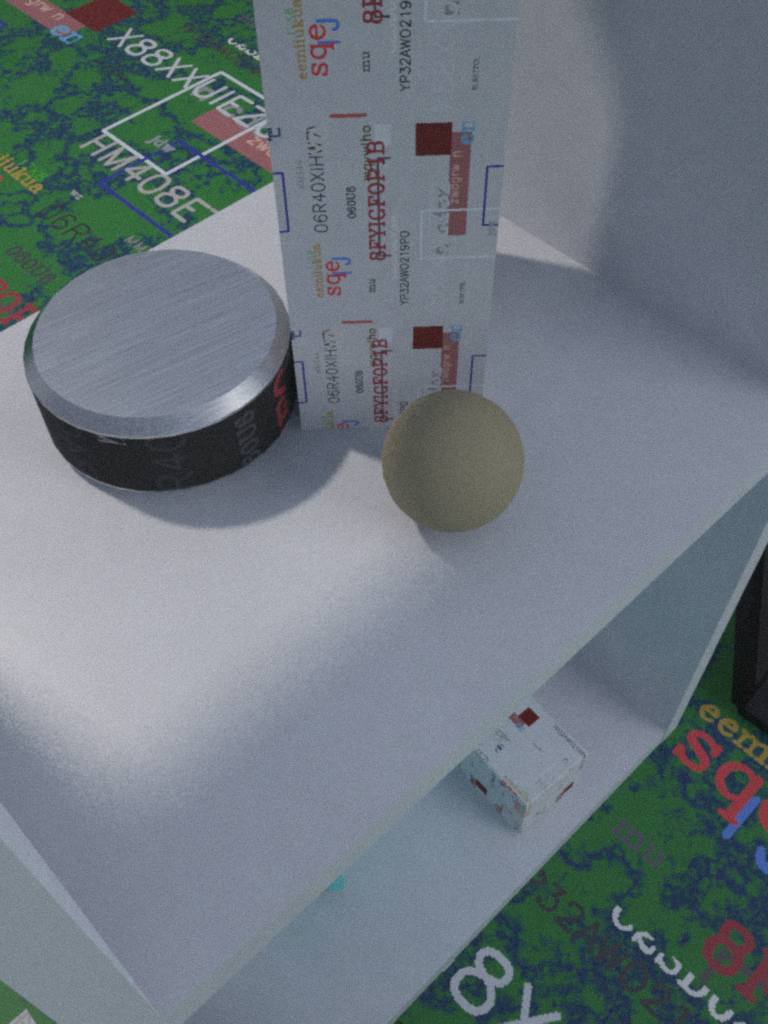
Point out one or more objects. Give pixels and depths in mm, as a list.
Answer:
- ball (453,461): 288 mm

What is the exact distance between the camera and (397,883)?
50.7cm

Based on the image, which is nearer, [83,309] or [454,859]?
[83,309]

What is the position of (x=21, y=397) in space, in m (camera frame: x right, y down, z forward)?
(-0.126, -0.040, 0.357)

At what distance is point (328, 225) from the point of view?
0.279m

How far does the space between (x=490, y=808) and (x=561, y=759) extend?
0.169 feet

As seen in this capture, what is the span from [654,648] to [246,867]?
0.307 meters

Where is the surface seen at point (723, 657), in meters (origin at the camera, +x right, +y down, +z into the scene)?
(0.197, 0.084, 0.596)

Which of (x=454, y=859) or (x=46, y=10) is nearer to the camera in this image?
(x=454, y=859)

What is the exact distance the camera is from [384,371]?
0.325 meters

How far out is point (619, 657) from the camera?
544 mm

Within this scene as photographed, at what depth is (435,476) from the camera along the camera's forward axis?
0.290 meters

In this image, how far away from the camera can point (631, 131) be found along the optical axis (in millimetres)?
342

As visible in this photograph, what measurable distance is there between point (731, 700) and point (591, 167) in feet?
1.073

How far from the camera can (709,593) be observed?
454mm

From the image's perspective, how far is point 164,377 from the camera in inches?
12.33

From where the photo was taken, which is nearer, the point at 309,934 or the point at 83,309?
the point at 83,309

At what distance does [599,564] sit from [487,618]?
0.040m
